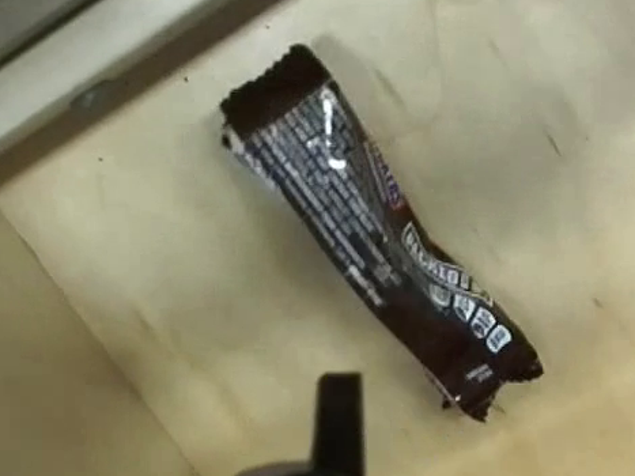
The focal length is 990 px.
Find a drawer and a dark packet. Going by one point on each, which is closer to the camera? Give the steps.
Drawer: at (83, 312), depth ~ 32.8 cm
Dark packet: at (295, 131), depth ~ 24.1 cm
Depths: 24.1 < 32.8
Closer to the camera: dark packet
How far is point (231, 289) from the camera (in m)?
0.32
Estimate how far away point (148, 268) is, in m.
0.32
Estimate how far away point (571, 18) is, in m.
0.28
